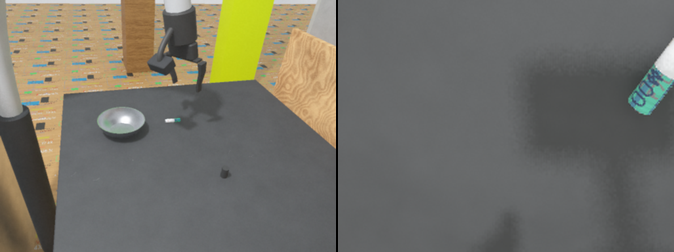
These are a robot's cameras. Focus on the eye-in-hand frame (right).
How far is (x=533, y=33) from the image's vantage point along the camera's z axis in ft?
0.670

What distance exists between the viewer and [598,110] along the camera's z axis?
215 millimetres

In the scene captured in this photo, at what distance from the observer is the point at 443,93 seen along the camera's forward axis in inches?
8.83

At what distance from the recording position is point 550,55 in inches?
8.17

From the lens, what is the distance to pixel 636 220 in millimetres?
238

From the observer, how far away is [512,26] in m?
0.205
